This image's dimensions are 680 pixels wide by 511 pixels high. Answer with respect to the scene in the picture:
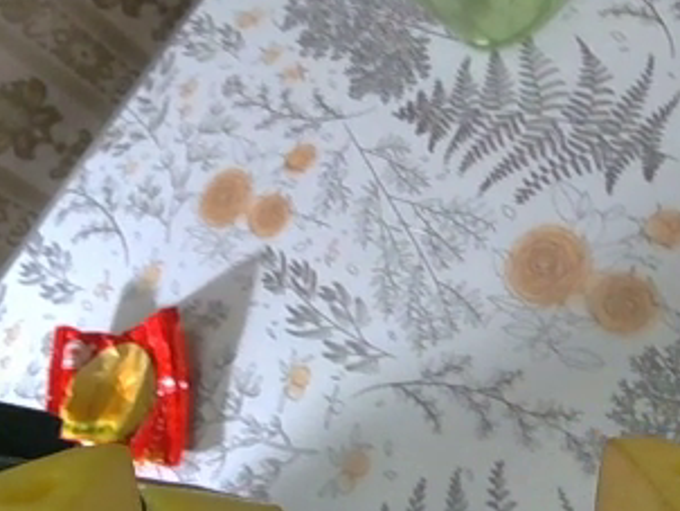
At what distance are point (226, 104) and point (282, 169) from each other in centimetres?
8.2

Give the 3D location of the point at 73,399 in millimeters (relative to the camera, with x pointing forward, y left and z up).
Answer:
(515, 151, -81)

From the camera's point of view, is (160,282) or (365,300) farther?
(160,282)

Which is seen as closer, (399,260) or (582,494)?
(582,494)

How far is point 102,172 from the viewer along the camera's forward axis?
62.3cm

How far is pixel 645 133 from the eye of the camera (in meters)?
0.42

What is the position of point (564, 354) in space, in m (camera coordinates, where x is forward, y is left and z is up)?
(0.397, -0.100, -0.043)

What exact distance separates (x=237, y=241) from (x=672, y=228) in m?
0.25

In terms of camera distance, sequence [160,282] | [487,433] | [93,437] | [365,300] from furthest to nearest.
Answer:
[160,282]
[93,437]
[365,300]
[487,433]

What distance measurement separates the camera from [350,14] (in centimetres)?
55.7

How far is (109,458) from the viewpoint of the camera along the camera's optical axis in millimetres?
90

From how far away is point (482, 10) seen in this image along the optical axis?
0.44 meters

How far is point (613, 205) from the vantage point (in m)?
0.41

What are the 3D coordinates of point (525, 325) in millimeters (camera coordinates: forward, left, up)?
(412, -86, -32)

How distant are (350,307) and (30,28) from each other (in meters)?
0.36

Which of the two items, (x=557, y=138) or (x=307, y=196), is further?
(x=307, y=196)

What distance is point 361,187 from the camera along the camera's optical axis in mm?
495

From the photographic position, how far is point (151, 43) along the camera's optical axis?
728 mm

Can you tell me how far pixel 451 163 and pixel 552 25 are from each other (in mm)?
95

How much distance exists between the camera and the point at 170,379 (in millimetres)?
491

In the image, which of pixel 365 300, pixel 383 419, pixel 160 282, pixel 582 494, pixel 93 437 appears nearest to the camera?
pixel 582 494

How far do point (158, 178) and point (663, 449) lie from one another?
528 mm

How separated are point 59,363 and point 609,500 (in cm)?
48.2
